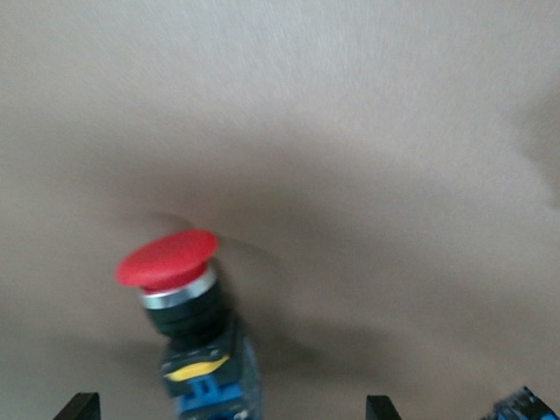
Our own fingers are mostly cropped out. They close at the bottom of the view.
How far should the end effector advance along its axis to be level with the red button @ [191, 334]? About 0.009 metres.
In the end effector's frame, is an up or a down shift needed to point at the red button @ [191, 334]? Up.
